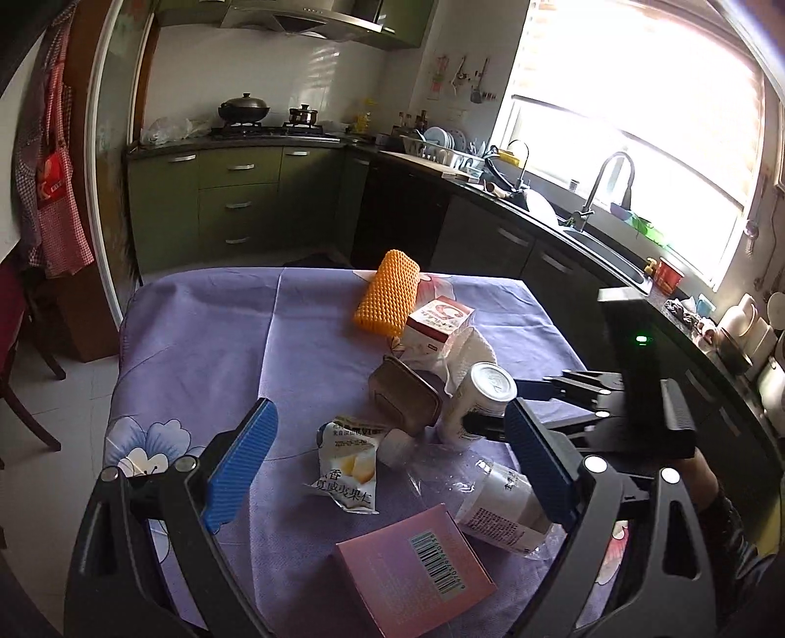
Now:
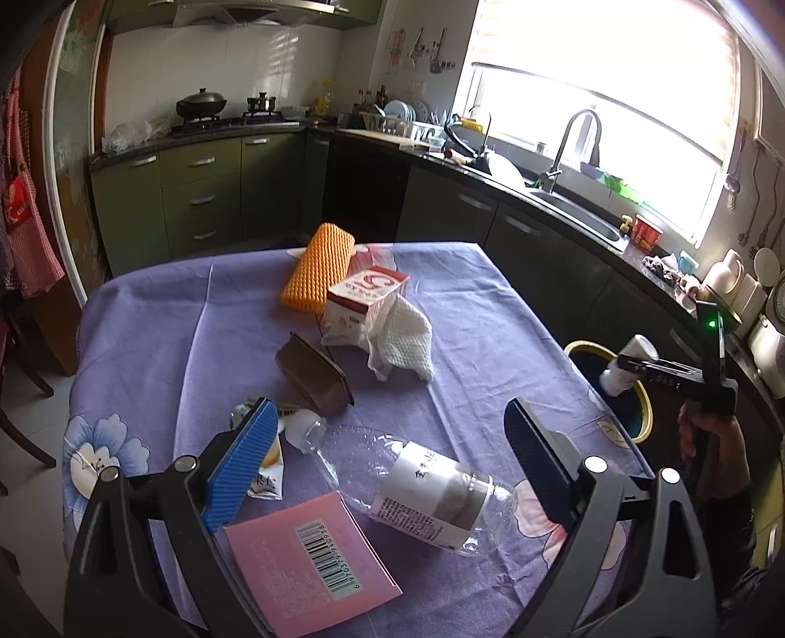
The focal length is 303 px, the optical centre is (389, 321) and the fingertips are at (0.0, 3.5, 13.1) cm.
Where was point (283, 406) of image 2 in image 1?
[372, 424]
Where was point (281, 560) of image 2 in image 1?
[396, 569]
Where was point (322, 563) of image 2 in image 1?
[433, 569]
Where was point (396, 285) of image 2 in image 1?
[465, 317]
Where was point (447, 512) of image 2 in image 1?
[529, 518]
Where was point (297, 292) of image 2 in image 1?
[372, 314]
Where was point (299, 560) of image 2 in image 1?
[413, 568]
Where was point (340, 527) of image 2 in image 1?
[447, 535]
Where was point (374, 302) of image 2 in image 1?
[451, 332]
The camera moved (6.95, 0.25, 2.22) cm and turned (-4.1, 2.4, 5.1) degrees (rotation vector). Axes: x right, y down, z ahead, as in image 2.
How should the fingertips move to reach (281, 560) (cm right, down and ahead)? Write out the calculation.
In image 1: (396, 569)
Lens distortion: too large to triangulate
Estimated depth ≈ 11.9 cm
Right of the camera ≈ -5.9 cm
Down from the camera ≈ 13.1 cm
Offset = (right, down, depth) − fingertips = (-5.9, 13.1, 11.9) − (0.0, 3.5, 13.1) = (-5.9, 9.6, -1.2) cm
Would the fingertips close on that exact spot? no
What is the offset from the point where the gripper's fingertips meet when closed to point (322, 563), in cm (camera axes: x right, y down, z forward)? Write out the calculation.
In image 1: (433, 569)
Lens distortion: too large to triangulate
Estimated depth ≈ 12.2 cm
Right of the camera ≈ -3.7 cm
Down from the camera ≈ 13.1 cm
Offset = (right, down, depth) − fingertips = (-3.7, 13.1, 12.2) − (0.0, 3.5, 13.1) = (-3.7, 9.6, -0.9) cm
Would the fingertips close on that exact spot? no
